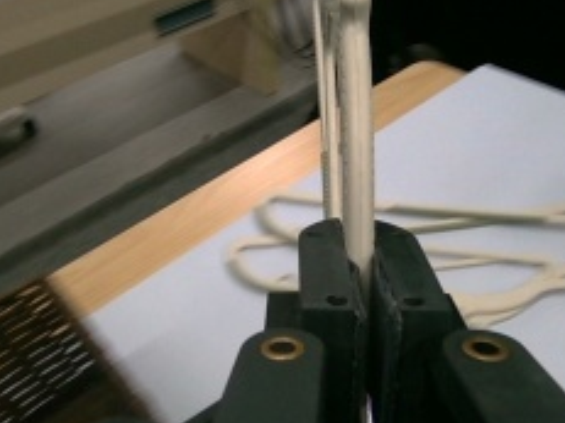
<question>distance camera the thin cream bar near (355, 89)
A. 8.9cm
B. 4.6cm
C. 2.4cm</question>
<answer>A. 8.9cm</answer>
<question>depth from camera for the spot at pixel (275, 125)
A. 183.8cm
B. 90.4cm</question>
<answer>A. 183.8cm</answer>
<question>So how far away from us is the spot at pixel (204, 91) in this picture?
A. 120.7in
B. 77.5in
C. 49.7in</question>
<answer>B. 77.5in</answer>
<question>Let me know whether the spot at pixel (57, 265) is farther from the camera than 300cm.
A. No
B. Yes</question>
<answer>A. No</answer>
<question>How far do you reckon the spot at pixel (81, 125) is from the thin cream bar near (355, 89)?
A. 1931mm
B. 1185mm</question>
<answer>A. 1931mm</answer>
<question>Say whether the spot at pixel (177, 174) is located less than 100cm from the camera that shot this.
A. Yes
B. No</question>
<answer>B. No</answer>
